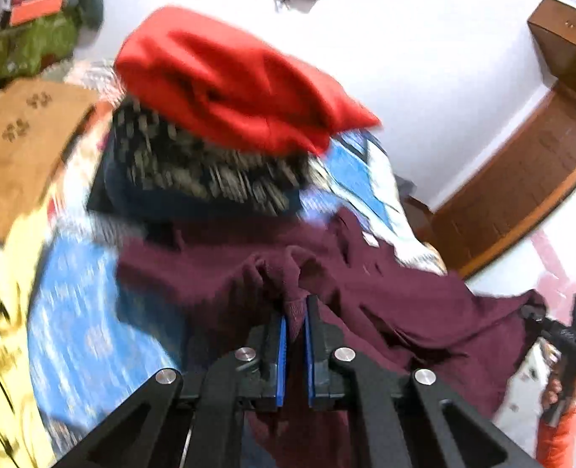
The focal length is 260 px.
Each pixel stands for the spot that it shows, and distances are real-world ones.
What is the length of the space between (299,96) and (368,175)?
0.657 m

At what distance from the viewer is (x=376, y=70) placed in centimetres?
129.8

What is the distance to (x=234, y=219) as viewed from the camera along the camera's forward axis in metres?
0.295

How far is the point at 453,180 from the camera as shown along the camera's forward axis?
6.862 feet

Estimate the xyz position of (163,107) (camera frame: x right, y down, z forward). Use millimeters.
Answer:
(-98, -100, 170)

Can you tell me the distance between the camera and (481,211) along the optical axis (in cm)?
175.8

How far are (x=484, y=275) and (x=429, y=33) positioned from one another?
1498mm

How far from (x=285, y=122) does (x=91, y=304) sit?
266 mm

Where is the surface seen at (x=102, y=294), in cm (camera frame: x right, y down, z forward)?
(-19.9, 6.4, 22.0)

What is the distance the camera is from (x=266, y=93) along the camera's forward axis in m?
0.175

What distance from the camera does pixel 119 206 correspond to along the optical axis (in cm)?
25.2

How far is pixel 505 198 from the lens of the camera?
1.548 meters

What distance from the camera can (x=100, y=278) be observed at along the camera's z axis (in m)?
0.225

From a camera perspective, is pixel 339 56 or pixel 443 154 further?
pixel 443 154

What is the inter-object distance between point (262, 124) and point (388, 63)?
1564mm

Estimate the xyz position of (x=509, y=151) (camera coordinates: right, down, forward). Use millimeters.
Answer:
(1887, -722, 1524)

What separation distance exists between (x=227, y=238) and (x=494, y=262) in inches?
58.25

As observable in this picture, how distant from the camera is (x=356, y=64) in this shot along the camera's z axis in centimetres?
126.7

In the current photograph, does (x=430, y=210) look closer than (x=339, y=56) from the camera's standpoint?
No

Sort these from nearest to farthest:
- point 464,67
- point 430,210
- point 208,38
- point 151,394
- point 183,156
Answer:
1. point 151,394
2. point 208,38
3. point 183,156
4. point 464,67
5. point 430,210

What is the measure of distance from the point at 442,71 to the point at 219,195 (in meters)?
1.832

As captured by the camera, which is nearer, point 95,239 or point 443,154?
point 95,239

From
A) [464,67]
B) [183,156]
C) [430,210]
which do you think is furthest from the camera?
[430,210]
